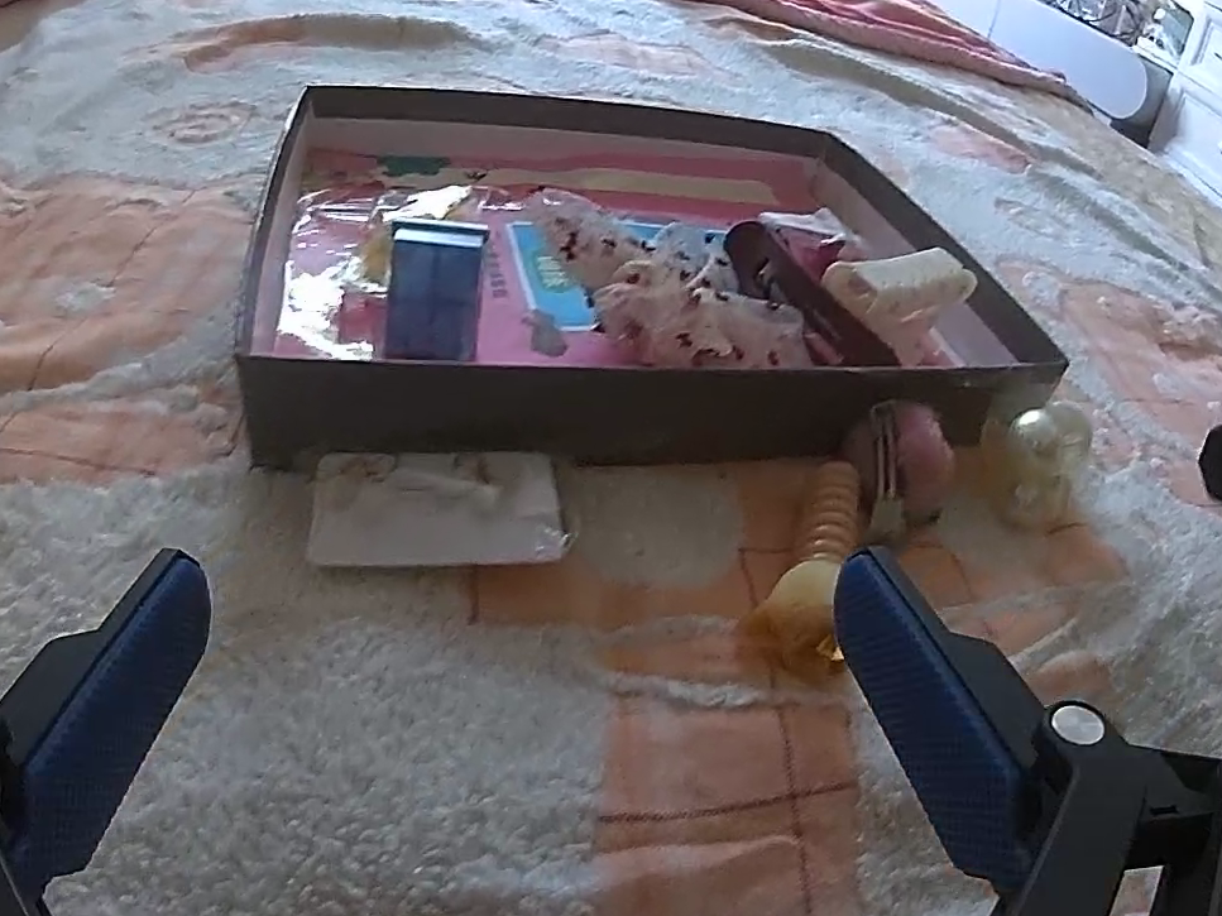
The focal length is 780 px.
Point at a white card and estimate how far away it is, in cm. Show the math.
Location: (436, 508)
Opposite edges: (312, 512), (562, 510)
Span in the image = √((562 - 312)² + (512 - 510)²) = 250 px
Actual span ≈ 6.5 cm
Depth = focal length · actual span / span in the image = 780 · 6.5 / 250 = 20.3 cm
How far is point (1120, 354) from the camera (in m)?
0.349
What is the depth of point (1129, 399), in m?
0.311
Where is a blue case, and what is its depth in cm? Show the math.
Location: (436, 303)
Opposite edges: (387, 288), (480, 297)
Span in the image = √((480 - 387)² + (297 - 288)²) = 93 px
Actual span ≈ 3.0 cm
Depth = focal length · actual span / span in the image = 780 · 3.0 / 93 = 25.2 cm
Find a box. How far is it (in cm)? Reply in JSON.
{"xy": [647, 417], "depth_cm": 22.3}
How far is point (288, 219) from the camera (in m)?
0.316
